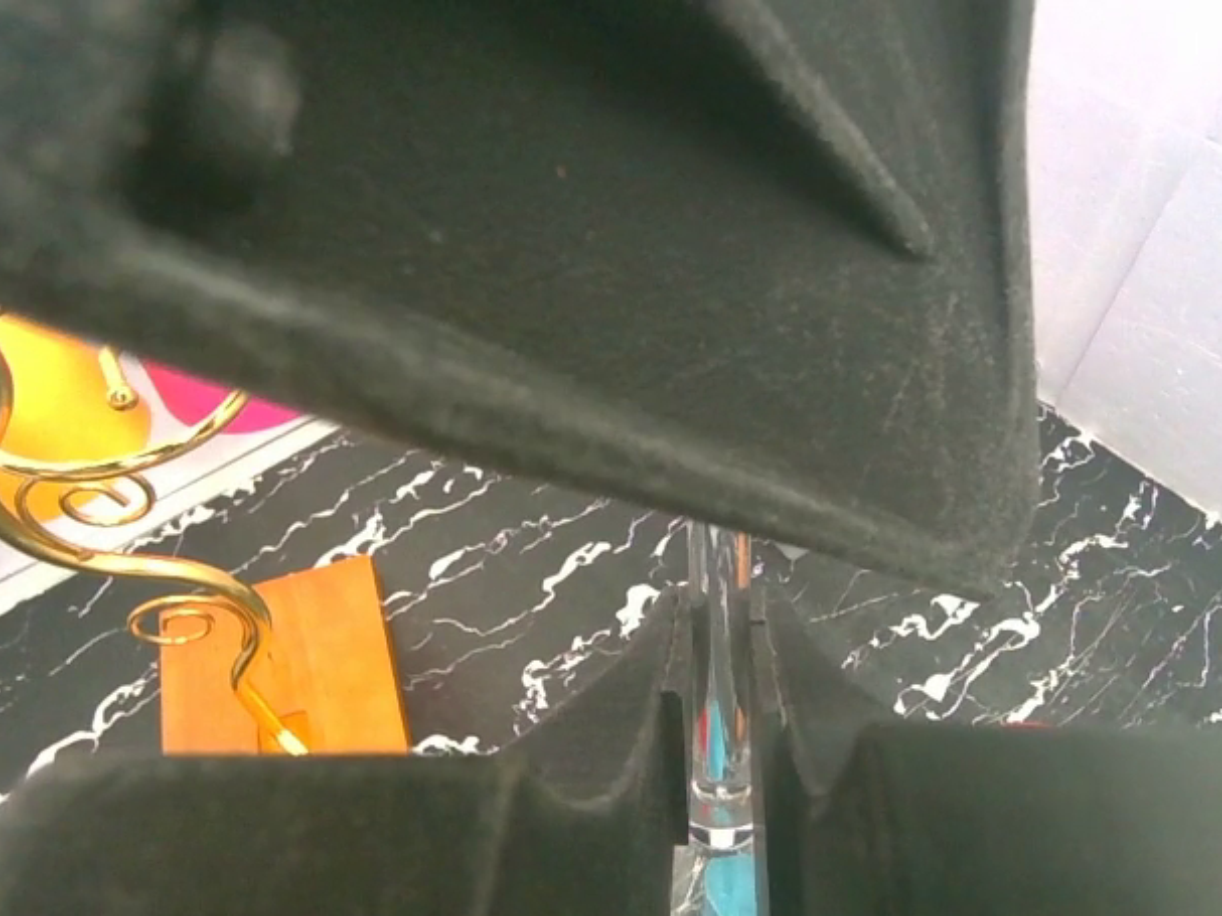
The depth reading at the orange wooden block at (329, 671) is 48.9 cm.
